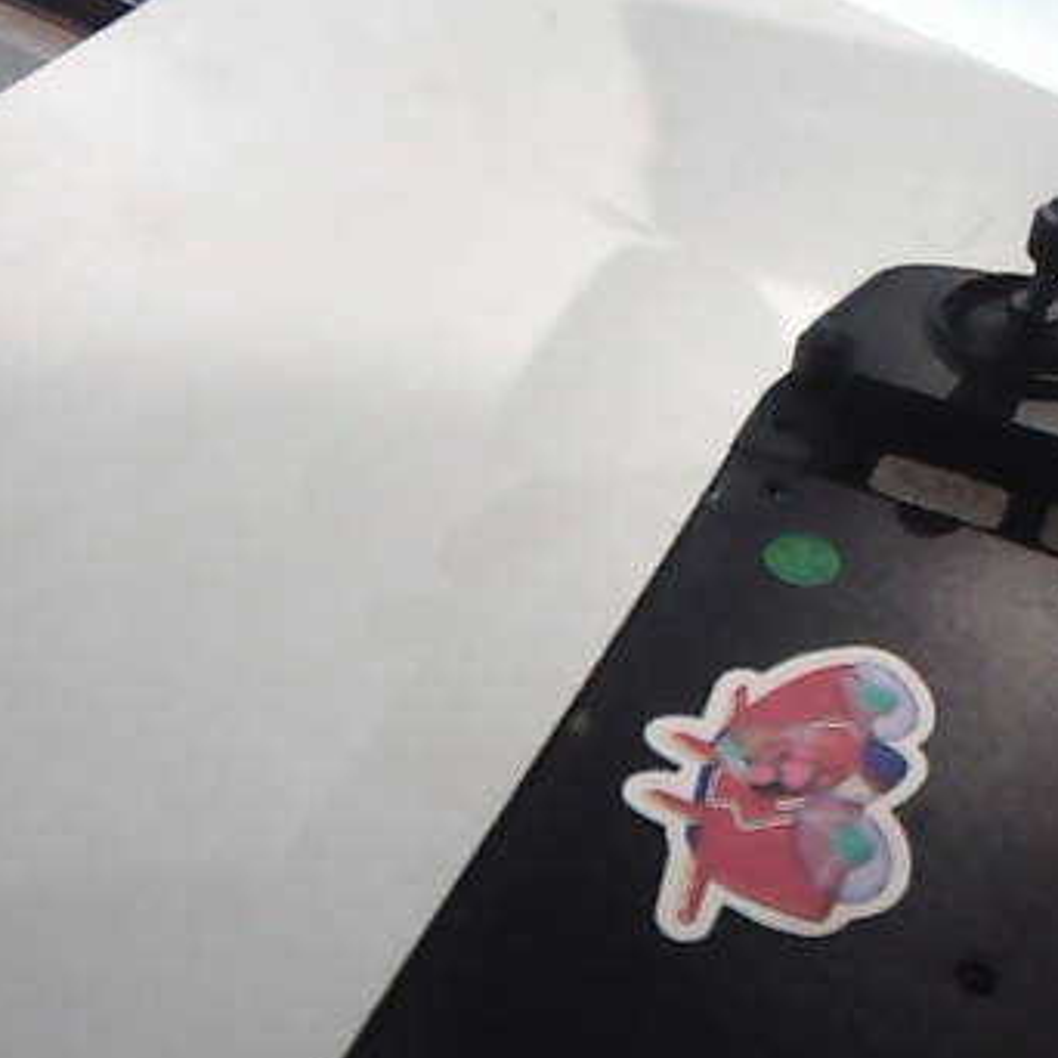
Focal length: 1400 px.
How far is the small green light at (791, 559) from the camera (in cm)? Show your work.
Real size ≈ 1.1 cm
Edges: (762, 559), (839, 559)
Apparent size = 839 - 762 = 77 px
Depth = focal length × real size / apparent size = 1400 × 1.1 / 77 = 20.0 cm
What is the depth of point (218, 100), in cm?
29.0
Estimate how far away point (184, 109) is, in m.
0.28
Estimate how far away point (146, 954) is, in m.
0.16
